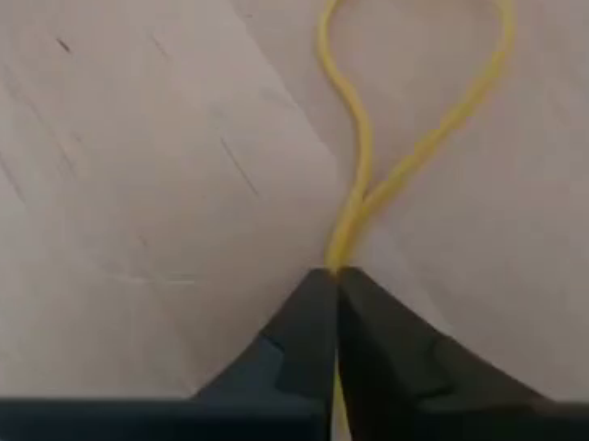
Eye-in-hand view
Depth to the spot at pixel <152, 298>, please. Give it in cm. Roughly is fine.
Answer: about 10 centimeters
Can you tell how far the spot at pixel <23, 275> is from the camera, in cm? Roughly is fine.
Answer: about 9 centimeters
Is the spot at pixel <436, 155> at less than 5.1 centimeters from the camera?
Answer: no
Depth estimate for the spot at pixel <156, 78>, please. Give it in cm. Roughly is fine.
Answer: about 10 centimeters
How far is the spot at pixel <397, 189> from where the picture was taken, in cm? Roughly is fine.
Answer: about 10 centimeters
